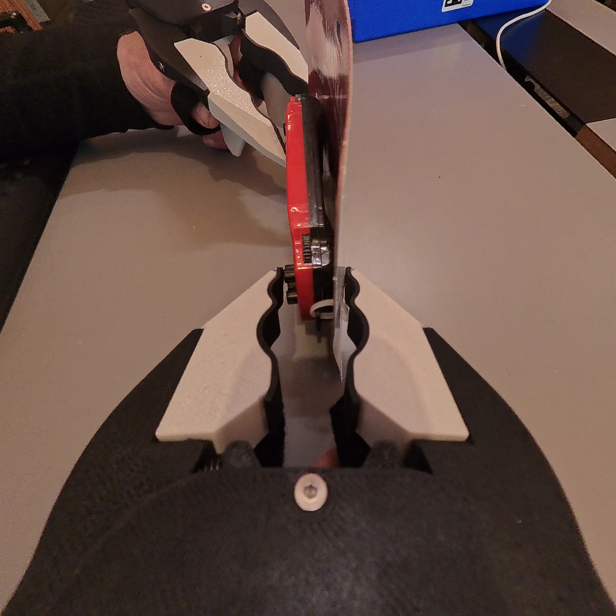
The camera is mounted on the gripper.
Work out how far pixel (424, 286) is from the camera's viewpoint. Report lengths in cm. 19.8 cm.
Pixel (58, 0) or pixel (47, 382): which one is farther away from the camera? Pixel (58, 0).
Along the viewing direction, how far away is pixel (66, 469), in cm? 17.4 cm.
Of the two, pixel (481, 605) and pixel (200, 184), which is closest to the camera? Pixel (481, 605).
Let me know the depth of pixel (405, 353). Report lengths in cm. 8.4 cm.
